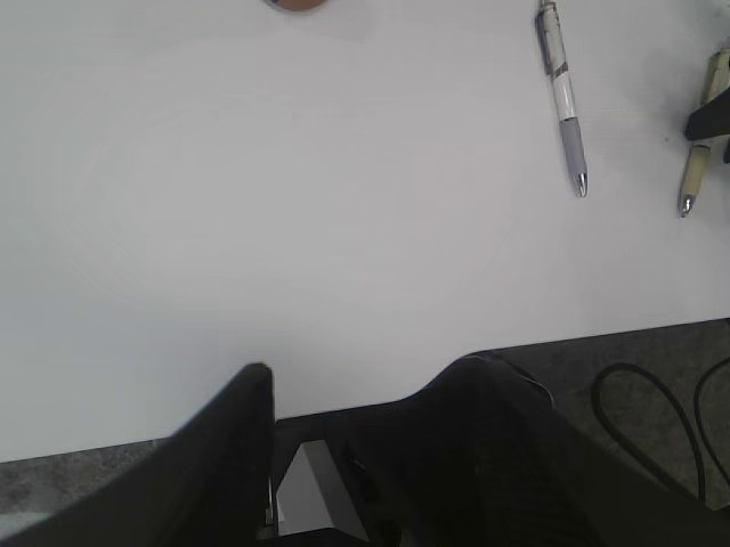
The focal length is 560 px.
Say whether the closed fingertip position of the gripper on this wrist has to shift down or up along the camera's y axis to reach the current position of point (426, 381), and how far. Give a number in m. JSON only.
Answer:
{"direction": "down", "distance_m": 0.051}

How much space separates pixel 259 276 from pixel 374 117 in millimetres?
127

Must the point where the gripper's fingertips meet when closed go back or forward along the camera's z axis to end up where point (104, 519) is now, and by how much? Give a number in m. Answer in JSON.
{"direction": "back", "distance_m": 0.055}

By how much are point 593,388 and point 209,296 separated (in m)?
1.087

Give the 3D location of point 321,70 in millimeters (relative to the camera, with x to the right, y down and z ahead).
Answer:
(-29, -119, 362)

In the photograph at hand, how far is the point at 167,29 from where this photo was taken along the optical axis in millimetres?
341

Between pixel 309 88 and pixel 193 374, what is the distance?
0.626 ft

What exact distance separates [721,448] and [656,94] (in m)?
1.209

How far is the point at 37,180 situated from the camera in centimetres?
32.0

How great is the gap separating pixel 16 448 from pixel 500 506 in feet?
0.998

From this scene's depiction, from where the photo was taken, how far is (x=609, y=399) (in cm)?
124.9

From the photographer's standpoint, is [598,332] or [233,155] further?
[598,332]

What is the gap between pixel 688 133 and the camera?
0.418 meters

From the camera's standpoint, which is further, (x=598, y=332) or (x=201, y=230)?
(x=598, y=332)

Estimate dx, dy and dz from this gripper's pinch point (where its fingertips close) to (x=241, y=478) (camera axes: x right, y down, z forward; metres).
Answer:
(-0.023, 0.005, -0.026)

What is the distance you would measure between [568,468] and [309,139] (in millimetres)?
304

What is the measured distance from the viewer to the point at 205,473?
0.077 metres

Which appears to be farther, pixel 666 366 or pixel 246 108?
pixel 666 366

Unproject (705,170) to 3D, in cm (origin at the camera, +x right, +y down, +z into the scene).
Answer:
(25.3, -6.3, 42.1)

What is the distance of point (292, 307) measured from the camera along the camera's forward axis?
0.348m

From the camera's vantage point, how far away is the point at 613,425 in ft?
4.083

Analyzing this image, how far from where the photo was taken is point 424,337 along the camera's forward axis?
0.368 meters

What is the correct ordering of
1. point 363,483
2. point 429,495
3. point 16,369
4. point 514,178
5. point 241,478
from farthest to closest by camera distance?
point 363,483 > point 429,495 > point 514,178 > point 16,369 > point 241,478

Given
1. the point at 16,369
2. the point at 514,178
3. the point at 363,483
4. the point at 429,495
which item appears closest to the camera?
the point at 16,369

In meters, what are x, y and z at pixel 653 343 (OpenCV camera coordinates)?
(0.647, 0.200, 1.275)

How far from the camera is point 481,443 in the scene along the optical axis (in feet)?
0.371

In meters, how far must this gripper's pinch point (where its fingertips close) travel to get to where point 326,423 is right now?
0.874
